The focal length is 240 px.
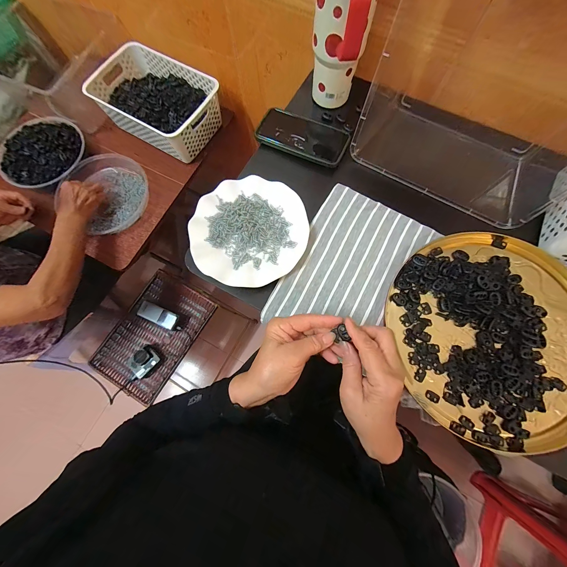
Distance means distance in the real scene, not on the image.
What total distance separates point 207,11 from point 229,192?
46.4 centimetres

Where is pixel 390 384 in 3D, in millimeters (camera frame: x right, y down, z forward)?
(110, 104, 251)

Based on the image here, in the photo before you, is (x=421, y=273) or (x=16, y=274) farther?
(x=16, y=274)

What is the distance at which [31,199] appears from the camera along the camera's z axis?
645mm

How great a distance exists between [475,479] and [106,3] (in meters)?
1.970

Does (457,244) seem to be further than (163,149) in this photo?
No

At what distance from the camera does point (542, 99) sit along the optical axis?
394mm

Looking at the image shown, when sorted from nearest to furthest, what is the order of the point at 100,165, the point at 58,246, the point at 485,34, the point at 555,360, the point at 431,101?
the point at 555,360, the point at 485,34, the point at 431,101, the point at 58,246, the point at 100,165

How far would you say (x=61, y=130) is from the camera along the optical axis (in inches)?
26.33

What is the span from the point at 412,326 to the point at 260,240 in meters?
0.264

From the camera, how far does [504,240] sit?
388 millimetres

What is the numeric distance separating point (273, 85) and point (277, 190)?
1.244 ft

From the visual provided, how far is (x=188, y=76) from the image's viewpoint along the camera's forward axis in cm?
66.2

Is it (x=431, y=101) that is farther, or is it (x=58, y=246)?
(x=58, y=246)

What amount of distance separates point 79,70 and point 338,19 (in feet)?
2.296

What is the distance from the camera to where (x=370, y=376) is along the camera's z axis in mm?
259

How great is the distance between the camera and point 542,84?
1.264 ft

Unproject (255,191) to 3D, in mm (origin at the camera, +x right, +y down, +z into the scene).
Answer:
(-47, -153, 406)

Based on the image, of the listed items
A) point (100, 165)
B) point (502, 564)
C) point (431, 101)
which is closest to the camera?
point (431, 101)

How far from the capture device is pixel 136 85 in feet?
2.139

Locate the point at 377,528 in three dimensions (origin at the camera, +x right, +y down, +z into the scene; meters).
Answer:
(0.113, 0.293, 0.292)

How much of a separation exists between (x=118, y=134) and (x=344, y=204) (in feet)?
2.337

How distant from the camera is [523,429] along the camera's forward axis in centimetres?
31.8
